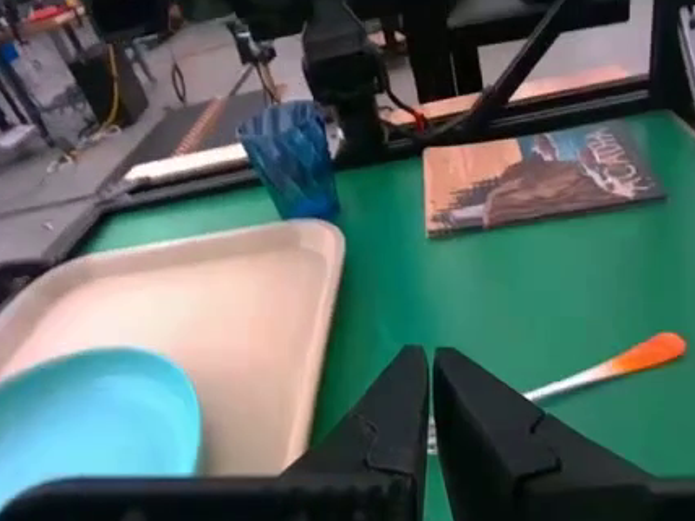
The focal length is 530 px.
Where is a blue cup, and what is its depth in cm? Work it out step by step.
Location: (291, 158)
Edge pixels: (255, 170), (330, 157)
Size in pixels = √((330 − 255)² + (170 − 157)²) = 76 px
Real size ≈ 7.8 cm
Depth = focal length × real size / size in pixels = 530 × 7.8 / 76 = 54.4 cm
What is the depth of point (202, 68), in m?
5.003
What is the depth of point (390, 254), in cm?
49.4
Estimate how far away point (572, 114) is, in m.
0.607
